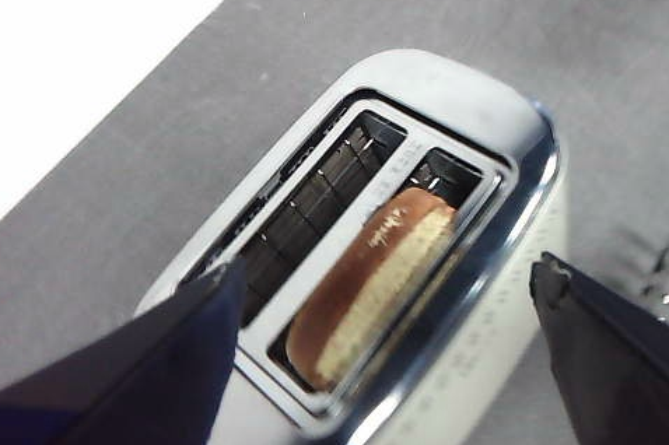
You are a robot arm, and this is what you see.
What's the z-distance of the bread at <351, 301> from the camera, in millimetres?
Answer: Approximately 314 mm.
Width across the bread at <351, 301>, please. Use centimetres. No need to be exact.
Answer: Approximately 4 cm.
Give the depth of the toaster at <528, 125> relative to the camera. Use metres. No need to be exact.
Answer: Approximately 0.35 m.
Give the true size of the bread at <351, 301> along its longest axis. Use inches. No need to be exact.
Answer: Approximately 4 in.
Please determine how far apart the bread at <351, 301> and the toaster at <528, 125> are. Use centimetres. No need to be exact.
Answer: Approximately 13 cm.
